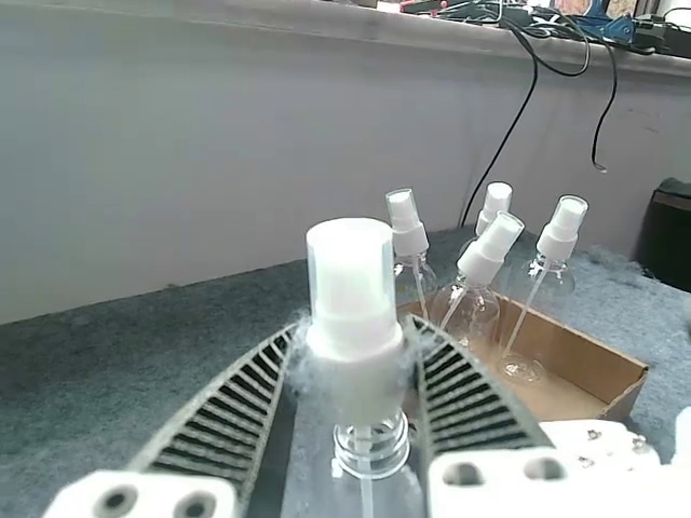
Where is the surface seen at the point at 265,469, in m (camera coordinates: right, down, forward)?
(-0.015, 0.041, 0.093)

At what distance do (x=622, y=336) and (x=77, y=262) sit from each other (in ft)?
1.98

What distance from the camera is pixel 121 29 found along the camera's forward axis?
42.3 cm

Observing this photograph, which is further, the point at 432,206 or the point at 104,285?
the point at 432,206

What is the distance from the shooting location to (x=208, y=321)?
0.51 m

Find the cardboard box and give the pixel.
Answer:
(588,362)

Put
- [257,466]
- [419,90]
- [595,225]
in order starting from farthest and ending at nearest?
1. [595,225]
2. [419,90]
3. [257,466]

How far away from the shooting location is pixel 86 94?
432mm

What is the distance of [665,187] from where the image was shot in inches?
43.02

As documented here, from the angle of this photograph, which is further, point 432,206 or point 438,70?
point 432,206

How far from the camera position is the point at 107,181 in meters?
0.47

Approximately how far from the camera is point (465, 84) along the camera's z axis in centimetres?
67.2

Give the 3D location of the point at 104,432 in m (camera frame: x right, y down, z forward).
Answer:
(-0.170, 0.124, 0.344)

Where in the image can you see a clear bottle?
(369,454)

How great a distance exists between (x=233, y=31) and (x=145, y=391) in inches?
13.47

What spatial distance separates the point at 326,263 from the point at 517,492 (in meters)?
0.06

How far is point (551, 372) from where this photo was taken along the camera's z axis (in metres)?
0.47

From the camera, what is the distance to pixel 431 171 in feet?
2.33

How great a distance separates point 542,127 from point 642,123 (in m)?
0.30
